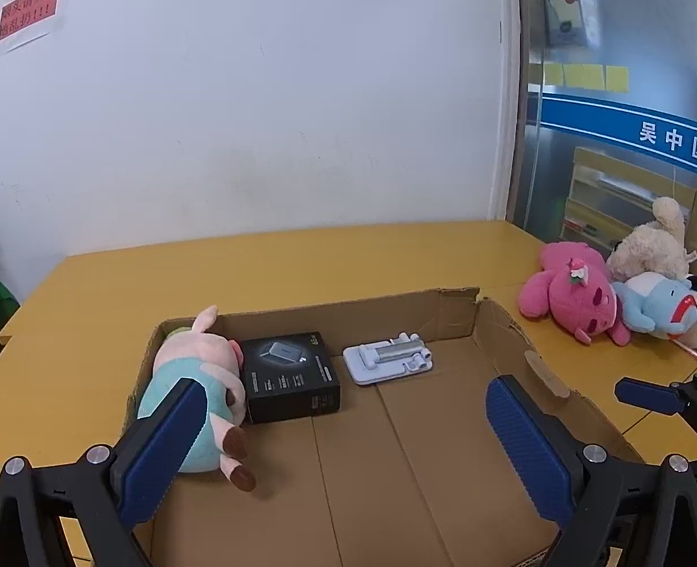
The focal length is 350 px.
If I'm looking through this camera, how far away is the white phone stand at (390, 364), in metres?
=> Approx. 0.426 metres.
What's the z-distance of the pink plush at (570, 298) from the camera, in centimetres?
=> Approx. 48.0 centimetres.
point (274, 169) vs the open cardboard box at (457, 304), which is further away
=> Point (274, 169).
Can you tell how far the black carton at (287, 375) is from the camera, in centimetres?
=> Approx. 36.0 centimetres.
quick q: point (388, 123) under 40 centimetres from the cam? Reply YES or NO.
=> NO.
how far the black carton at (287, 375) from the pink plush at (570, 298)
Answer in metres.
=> Approx. 0.446 metres.
